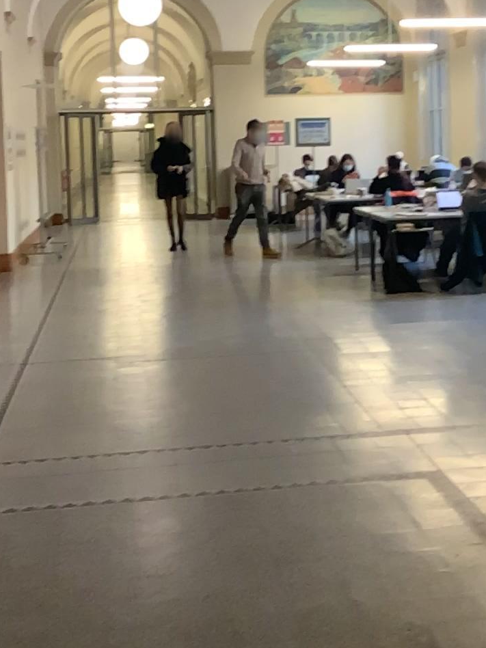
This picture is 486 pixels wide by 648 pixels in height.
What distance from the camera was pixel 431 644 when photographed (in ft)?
11.2

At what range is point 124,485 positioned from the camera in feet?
16.4

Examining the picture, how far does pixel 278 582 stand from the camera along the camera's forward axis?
12.8 feet

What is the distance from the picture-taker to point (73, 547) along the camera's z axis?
4310 millimetres
